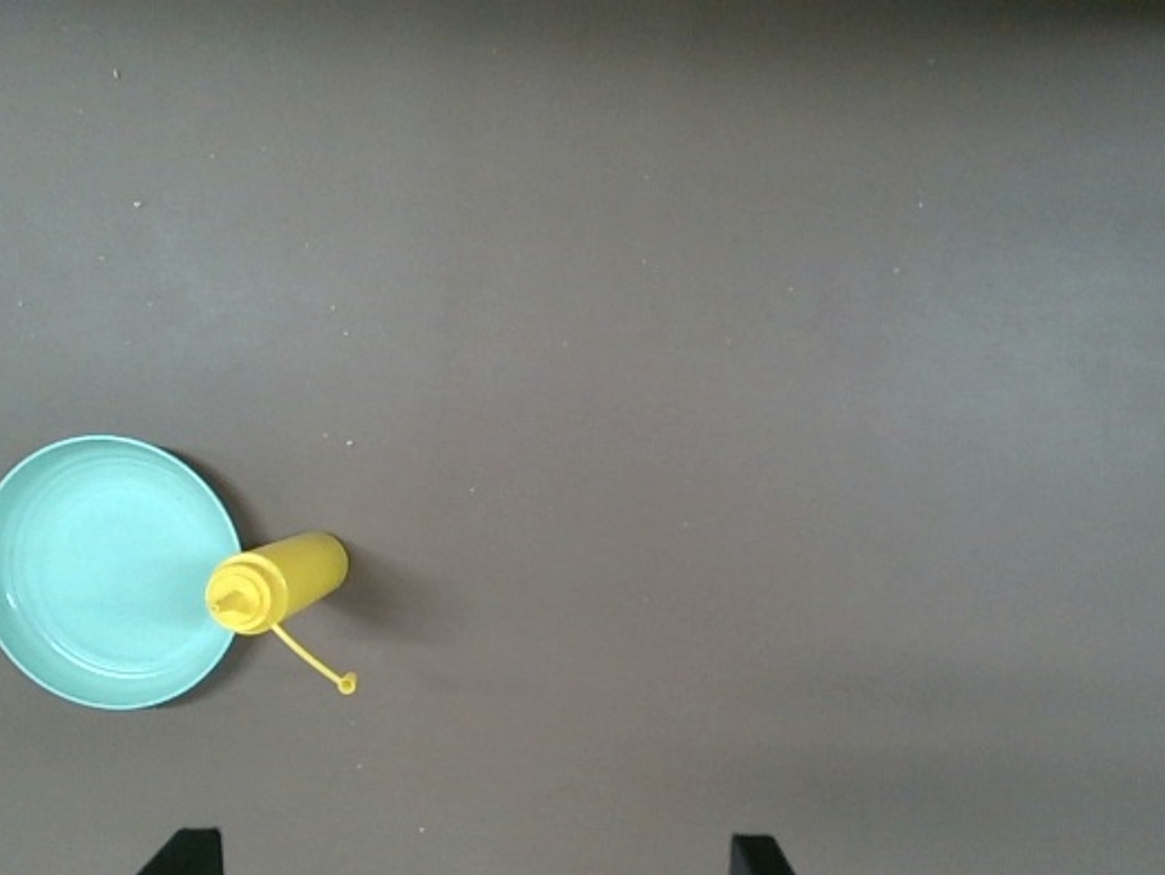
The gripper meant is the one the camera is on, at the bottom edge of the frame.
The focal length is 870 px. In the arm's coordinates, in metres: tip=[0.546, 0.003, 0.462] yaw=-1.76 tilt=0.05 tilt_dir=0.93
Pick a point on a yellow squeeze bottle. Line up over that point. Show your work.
Yellow squeeze bottle: pixel (260, 585)
Where the gripper would land: (550, 562)
Error right in the picture: about -0.158 m
Error up in the picture: about 0.006 m, after correcting for the viewing angle (in raw pixels, the point is below the landing spot)
Picture right, in the arm's axes = (cos(yaw), sin(yaw)) = (cos(-1.76), sin(-1.76)) = (-0.188, -0.982)
Picture up, in the arm's axes = (-sin(yaw), cos(yaw)) = (0.982, -0.188)
Move = error right * picture right + error up * picture up = -0.158 * (-0.188, -0.982) + 0.006 * (0.982, -0.188) = (0.036, 0.154) m
Goal = tip + move = (0.546, 0.003) + (0.036, 0.154) = (0.582, 0.157) m
Length of the move = sqrt(0.036^2 + 0.154^2) = 0.158 m
Lined up already (within 0.02 m)? 0.158 >= 0.02, so no
